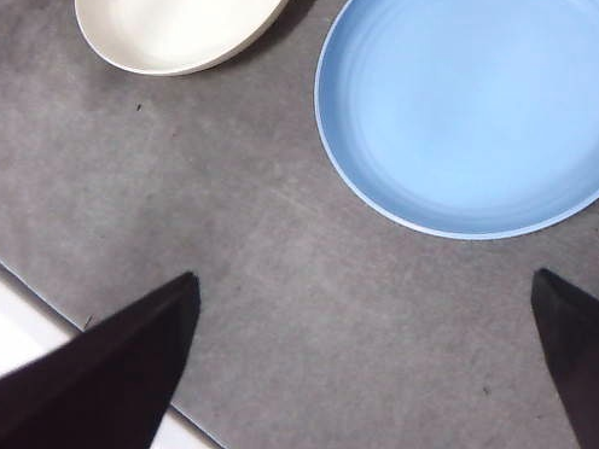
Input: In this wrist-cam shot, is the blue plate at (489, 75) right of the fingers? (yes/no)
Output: Yes
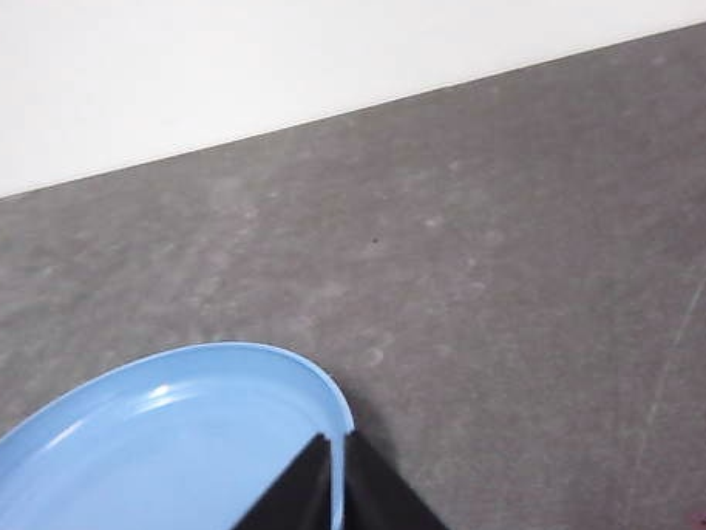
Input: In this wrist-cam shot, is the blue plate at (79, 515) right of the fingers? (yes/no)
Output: No
